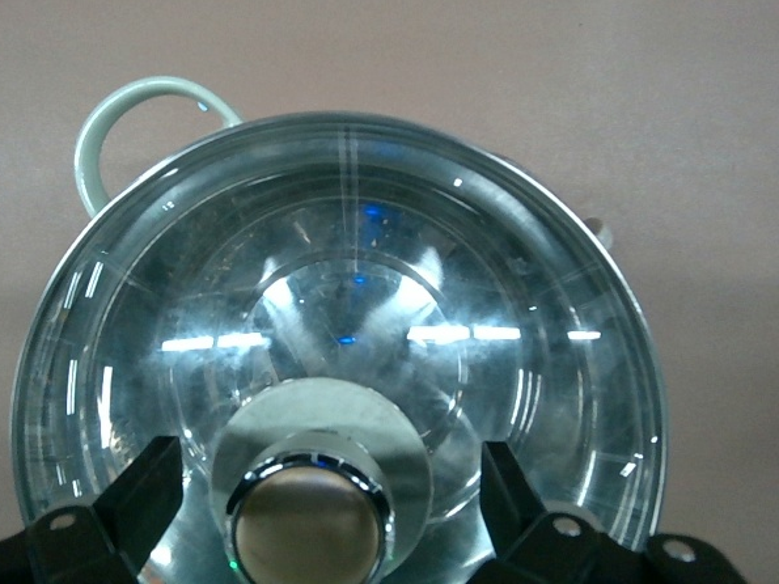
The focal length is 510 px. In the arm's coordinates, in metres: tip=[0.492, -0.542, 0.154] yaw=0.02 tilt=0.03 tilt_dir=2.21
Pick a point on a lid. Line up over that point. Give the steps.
Lid: at (379, 255)
Going straight down, the gripper lands at: (332, 467)
Gap right in the picture ≈ 0.017 m
Gap up in the picture ≈ 0.068 m
Picture right, in the arm's axes = (cos(yaw), sin(yaw)) = (cos(0.02), sin(0.02)) = (1.000, 0.020)
Picture up, in the arm's axes = (-sin(yaw), cos(yaw)) = (-0.020, 1.000)
Move = gap right × picture right + gap up × picture up = 0.017 × (1.000, 0.020) + 0.068 × (-0.020, 1.000) = (0.016, 0.068) m
New position = tip + move = (0.492, -0.542) + (0.016, 0.068) = (0.508, -0.474) m
Length of the move = √(0.016² + 0.068²) = 0.070 m
Lined up to begin with (within 0.02 m)? 0.070 ≥ 0.02, so no
